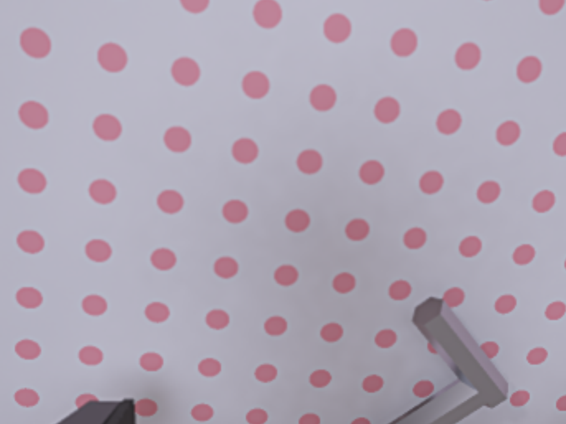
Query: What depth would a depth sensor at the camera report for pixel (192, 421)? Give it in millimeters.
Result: Close to 138 millimeters.
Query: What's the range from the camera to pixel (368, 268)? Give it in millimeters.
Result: The camera is 125 millimeters from pixel (368, 268).
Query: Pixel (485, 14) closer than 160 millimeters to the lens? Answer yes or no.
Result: Yes.
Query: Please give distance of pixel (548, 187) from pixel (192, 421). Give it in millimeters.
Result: Somewhere around 96 millimeters.
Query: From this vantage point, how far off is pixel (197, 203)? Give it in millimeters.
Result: That's 117 millimeters.
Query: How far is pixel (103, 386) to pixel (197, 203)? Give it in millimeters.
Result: About 49 millimeters.
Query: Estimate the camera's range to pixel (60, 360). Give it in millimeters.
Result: Pixel (60, 360) sits about 130 millimeters away.
